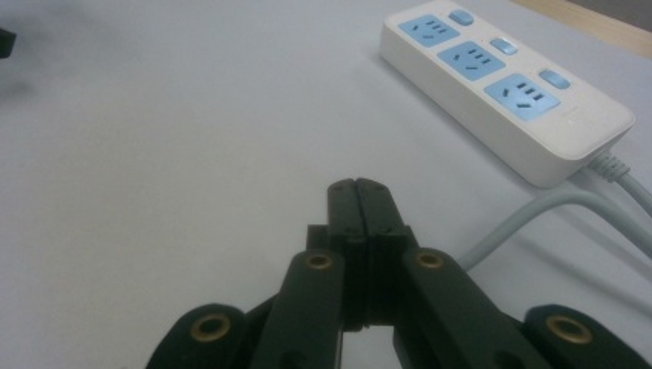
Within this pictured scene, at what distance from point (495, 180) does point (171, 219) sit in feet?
0.637

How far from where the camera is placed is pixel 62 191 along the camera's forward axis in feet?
0.639

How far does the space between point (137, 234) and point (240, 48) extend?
0.569 ft

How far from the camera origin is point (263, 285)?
167 millimetres

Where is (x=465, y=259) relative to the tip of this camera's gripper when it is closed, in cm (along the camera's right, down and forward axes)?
(6.4, 3.3, 6.1)

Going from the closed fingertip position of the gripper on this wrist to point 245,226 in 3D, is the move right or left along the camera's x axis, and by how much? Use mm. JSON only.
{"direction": "left", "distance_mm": 53}

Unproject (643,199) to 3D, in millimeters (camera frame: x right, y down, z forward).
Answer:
(176, 8, 183)

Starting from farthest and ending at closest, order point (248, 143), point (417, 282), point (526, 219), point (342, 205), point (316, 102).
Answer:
point (316, 102), point (248, 143), point (526, 219), point (342, 205), point (417, 282)

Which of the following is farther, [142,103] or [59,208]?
[142,103]

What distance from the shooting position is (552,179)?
0.191m

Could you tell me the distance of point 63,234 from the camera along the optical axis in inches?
7.07

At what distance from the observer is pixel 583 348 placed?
0.050m

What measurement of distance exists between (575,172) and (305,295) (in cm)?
22.0

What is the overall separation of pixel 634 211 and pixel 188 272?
255 mm

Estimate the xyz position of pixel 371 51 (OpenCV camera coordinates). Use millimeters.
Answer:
(38, -111, 278)

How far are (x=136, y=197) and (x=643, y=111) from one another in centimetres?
35.3

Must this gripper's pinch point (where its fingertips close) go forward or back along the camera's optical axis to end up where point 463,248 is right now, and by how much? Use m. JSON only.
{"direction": "forward", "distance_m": 0.068}

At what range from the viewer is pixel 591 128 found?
0.189 m

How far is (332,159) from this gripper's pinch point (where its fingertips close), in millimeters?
103

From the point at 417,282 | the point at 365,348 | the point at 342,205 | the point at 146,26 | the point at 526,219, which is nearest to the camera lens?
the point at 417,282

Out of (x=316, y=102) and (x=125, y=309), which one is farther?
(x=316, y=102)

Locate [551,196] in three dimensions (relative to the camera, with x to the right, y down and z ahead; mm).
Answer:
(130, 7, 191)

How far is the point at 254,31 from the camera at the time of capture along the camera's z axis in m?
0.292

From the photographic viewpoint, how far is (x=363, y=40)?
0.286 meters

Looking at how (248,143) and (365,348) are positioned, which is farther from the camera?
(248,143)

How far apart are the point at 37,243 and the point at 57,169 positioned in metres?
0.050

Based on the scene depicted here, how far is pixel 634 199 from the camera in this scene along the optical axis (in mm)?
188
